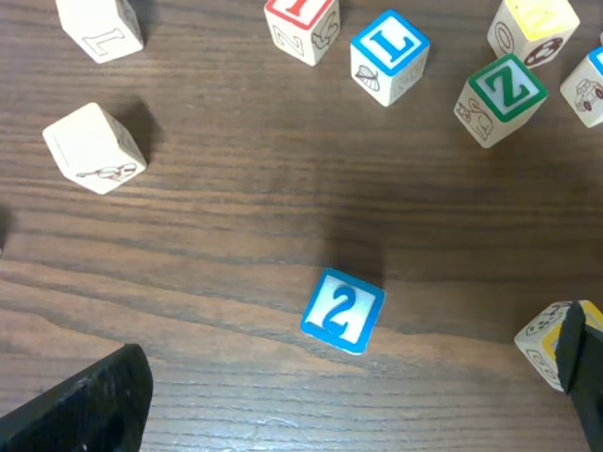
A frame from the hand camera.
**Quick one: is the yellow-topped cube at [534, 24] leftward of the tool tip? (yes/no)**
No.

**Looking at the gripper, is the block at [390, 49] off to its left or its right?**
right

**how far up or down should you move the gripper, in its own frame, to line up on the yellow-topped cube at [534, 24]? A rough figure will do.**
Offset is 78 mm up.

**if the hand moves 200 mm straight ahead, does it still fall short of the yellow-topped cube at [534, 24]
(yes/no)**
No.

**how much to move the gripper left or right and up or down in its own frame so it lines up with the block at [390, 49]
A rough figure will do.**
Move 22 mm right and 66 mm up.

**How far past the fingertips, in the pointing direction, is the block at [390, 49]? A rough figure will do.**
Something like 153 mm.

